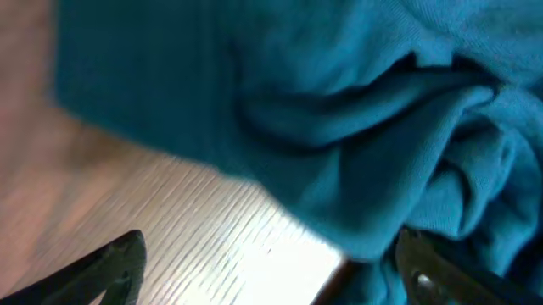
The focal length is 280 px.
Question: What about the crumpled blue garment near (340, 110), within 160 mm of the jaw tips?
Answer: yes

